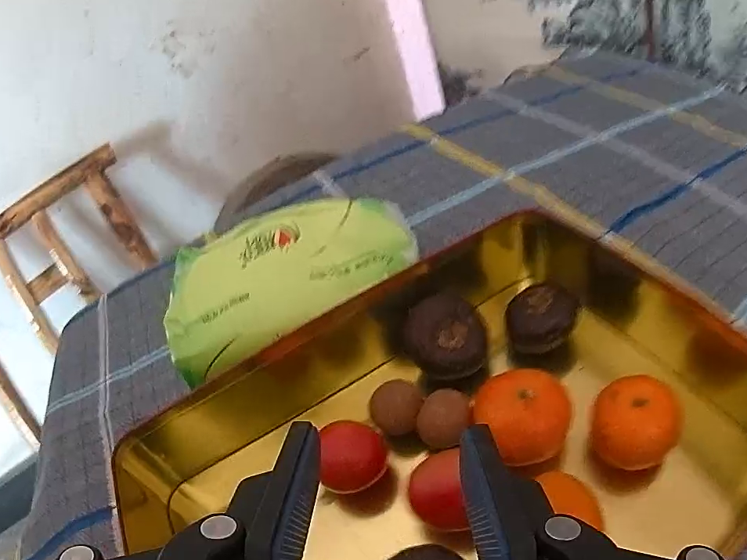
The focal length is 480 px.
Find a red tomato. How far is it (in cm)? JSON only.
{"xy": [352, 457], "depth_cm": 18.4}
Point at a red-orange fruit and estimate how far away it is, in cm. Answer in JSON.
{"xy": [437, 490], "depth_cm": 16.8}
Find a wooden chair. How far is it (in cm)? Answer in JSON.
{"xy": [12, 217], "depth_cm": 58.0}
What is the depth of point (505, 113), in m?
0.448
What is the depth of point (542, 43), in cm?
69.9
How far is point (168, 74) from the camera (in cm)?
74.3
